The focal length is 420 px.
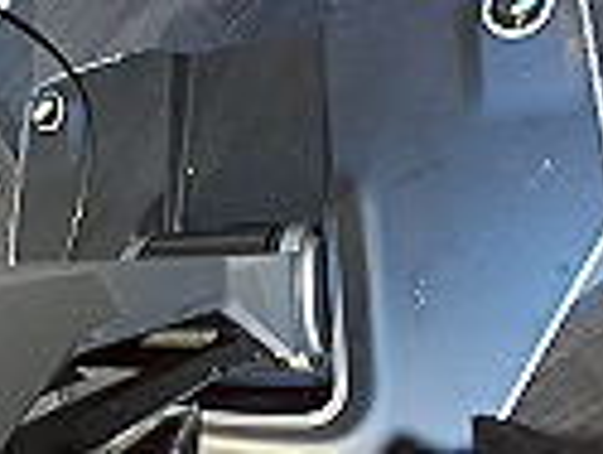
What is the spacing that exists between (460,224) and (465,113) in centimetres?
10.8

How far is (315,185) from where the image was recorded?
44.1cm

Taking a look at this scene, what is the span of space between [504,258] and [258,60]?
1.125 feet

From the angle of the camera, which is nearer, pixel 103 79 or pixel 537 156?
pixel 537 156

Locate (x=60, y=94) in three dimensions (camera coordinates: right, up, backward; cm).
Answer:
(-31.5, 17.4, -52.7)

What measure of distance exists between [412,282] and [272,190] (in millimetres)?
175

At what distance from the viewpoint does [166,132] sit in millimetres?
488

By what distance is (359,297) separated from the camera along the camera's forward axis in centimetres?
39.0

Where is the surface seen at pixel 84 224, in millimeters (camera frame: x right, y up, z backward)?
(-263, 3, -491)

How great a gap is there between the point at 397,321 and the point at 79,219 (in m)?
0.383

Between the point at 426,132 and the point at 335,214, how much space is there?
0.116m

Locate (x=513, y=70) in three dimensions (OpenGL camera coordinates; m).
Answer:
(0.194, 0.144, -0.403)

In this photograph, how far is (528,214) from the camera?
0.369 meters

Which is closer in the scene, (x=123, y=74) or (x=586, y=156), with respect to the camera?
(x=586, y=156)

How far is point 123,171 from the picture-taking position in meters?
0.491

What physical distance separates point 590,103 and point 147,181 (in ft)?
1.451

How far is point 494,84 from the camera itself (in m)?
0.405

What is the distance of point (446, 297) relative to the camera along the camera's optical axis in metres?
0.368

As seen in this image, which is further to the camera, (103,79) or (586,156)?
(103,79)

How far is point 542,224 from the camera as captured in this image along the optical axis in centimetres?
36.4

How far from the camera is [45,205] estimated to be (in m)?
0.510
